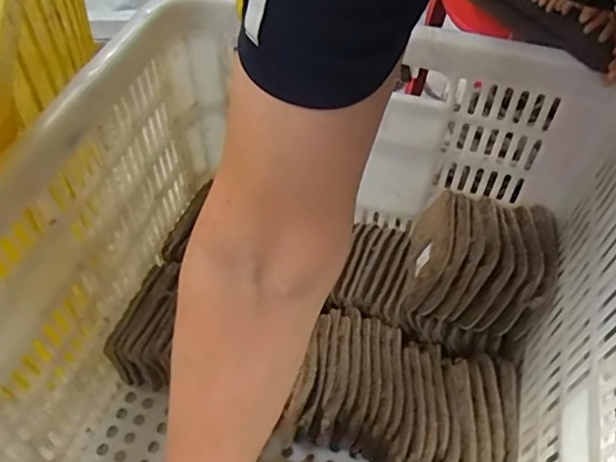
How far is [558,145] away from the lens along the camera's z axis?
19.27 inches

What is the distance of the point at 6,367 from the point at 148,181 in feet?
0.718

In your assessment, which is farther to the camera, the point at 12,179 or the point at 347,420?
the point at 347,420

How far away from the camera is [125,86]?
45.3 cm

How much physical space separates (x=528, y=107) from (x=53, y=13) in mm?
522

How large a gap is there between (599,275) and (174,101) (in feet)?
1.355

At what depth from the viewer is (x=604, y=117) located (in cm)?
44.8

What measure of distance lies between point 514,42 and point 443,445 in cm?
33.9

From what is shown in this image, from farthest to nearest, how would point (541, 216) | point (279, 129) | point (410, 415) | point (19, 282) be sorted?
point (541, 216) > point (410, 415) > point (19, 282) > point (279, 129)

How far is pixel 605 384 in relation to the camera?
0.326 meters

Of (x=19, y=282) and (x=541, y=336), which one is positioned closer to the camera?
(x=19, y=282)

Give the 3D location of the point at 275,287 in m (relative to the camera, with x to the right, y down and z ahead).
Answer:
(-0.018, 0.031, 0.297)

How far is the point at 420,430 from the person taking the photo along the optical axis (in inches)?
18.66

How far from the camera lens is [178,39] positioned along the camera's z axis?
0.506 metres

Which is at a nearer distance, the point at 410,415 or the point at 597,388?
the point at 597,388

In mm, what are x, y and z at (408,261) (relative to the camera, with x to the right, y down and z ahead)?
(107, 33, 578)

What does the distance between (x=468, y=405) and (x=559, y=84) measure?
0.925 ft

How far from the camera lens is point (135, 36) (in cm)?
45.5

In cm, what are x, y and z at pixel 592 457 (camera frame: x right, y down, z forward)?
(16.5, 13.1, 31.6)

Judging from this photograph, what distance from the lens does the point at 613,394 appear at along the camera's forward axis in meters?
0.313

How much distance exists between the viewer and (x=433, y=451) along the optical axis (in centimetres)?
46.5

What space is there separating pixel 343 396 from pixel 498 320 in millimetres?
163

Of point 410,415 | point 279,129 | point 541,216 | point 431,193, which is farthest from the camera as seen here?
point 431,193
